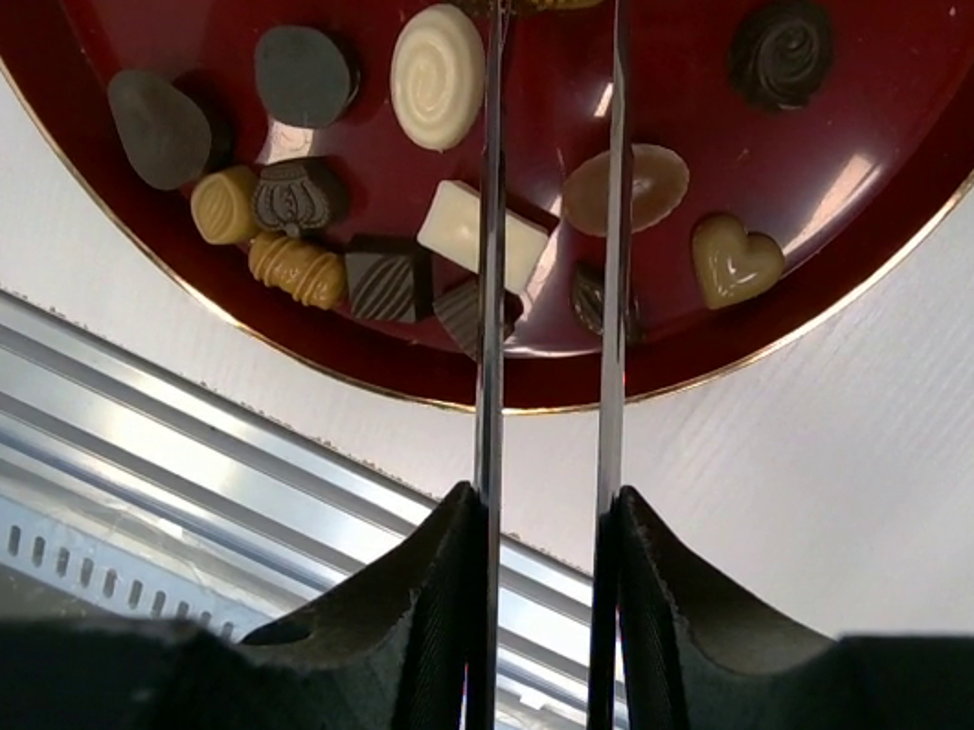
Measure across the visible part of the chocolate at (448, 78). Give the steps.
Actual size ≈ 2.6 cm
Edges: (390, 78), (482, 78)
Size in pixels = 482 − 390 = 92 px
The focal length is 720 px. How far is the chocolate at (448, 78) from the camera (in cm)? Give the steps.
Depth = focal length × actual size / size in pixels = 720 × 2.6 / 92 = 20.3 cm
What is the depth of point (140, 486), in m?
0.295
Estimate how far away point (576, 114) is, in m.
0.215
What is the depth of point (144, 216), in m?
0.224
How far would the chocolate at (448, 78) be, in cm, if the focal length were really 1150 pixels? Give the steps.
Depth = focal length × actual size / size in pixels = 1150 × 2.6 / 92 = 32.5 cm
